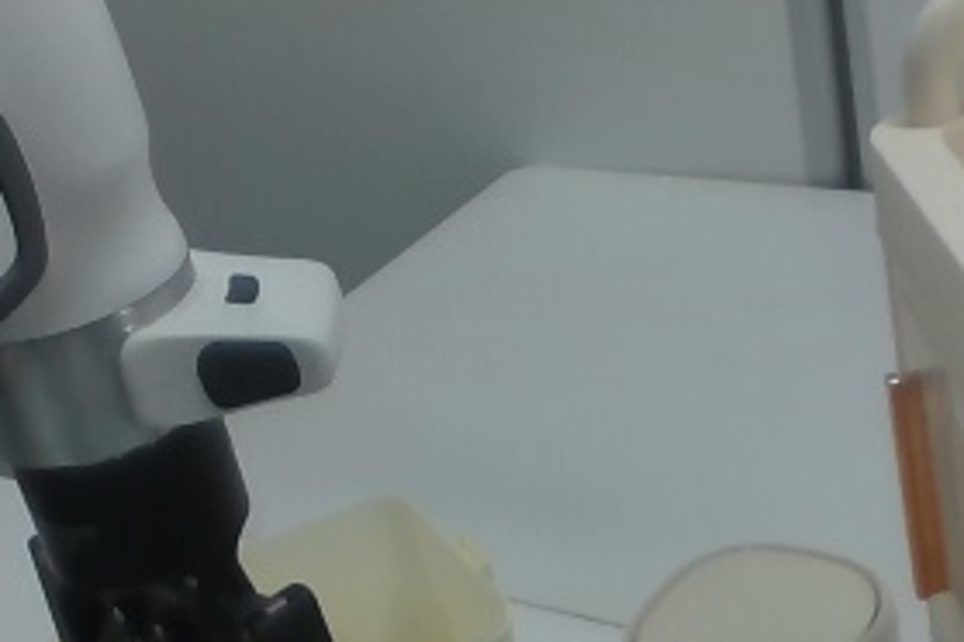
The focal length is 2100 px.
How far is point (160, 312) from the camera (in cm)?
67.9
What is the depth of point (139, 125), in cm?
66.8
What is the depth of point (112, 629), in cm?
77.3
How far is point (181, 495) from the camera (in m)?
0.711
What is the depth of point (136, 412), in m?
0.684
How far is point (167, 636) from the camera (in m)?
0.743
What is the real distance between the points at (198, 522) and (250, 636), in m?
0.044
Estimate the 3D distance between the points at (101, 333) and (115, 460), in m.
0.063
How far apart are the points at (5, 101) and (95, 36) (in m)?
0.040
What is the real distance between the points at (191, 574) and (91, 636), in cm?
11.7
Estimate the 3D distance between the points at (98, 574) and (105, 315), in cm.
10.0
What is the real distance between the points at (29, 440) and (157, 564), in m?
0.063
